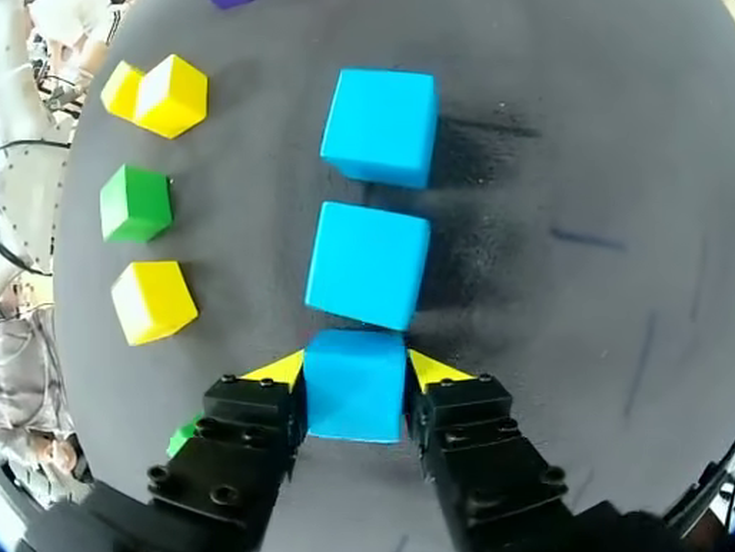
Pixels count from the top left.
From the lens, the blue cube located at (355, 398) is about 8.4 centimeters away.
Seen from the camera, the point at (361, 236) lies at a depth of 7.9 centimeters.
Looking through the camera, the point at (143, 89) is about 10.1 centimeters away.
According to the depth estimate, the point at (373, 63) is 10.3 centimeters from the camera.
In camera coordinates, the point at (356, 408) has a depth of 8.4 centimeters.
